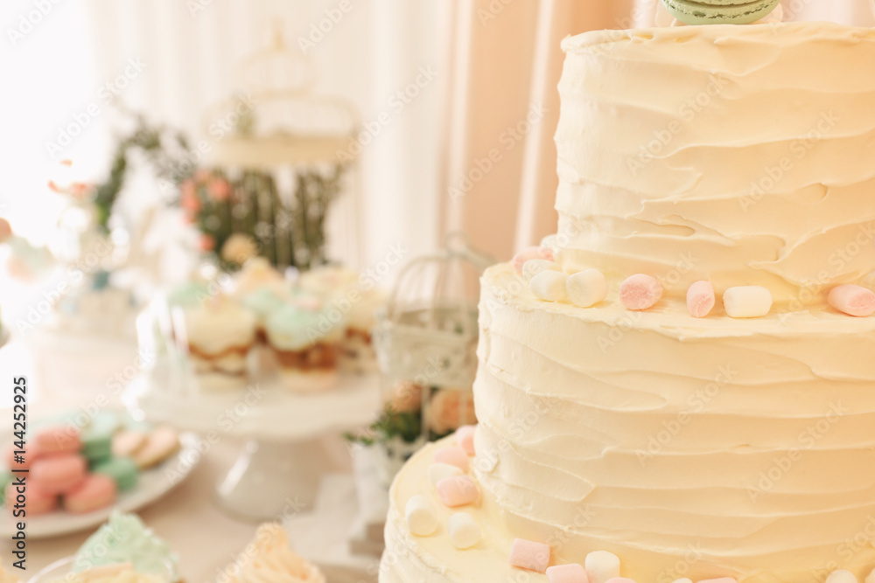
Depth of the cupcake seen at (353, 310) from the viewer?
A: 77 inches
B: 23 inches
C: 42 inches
C
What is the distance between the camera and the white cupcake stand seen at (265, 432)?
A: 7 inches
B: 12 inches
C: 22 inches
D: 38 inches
D
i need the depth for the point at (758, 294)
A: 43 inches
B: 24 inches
B
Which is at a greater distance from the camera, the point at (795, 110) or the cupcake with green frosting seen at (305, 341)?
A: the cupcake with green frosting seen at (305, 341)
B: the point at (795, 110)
A
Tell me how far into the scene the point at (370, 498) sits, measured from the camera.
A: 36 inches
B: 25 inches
A
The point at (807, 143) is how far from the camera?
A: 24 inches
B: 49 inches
A
